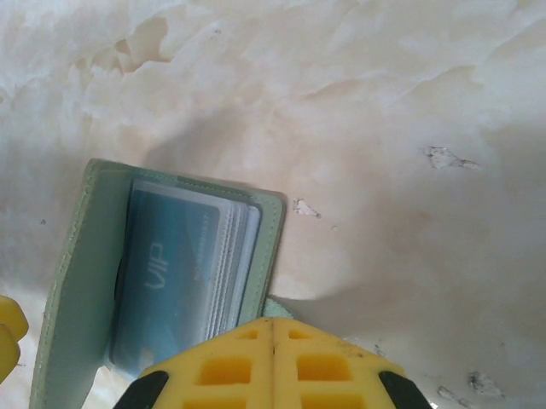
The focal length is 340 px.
farther one between the spot at x=334, y=161 and the spot at x=507, y=98:
the spot at x=334, y=161
farther one between the spot at x=374, y=76 and the blue card at x=166, y=273:
the blue card at x=166, y=273
farther one between the spot at x=339, y=107 and the spot at x=78, y=181:
the spot at x=78, y=181
farther one between the spot at x=20, y=215 and the spot at x=108, y=230:
the spot at x=20, y=215
the spot at x=108, y=230–the blue card at x=166, y=273 distance:
32 millimetres
